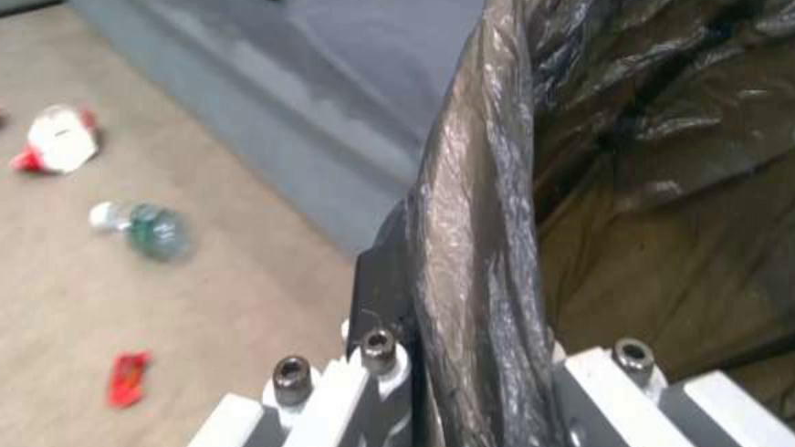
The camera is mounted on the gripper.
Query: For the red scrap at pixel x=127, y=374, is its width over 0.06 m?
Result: No
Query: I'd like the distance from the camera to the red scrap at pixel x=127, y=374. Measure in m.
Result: 0.571 m.
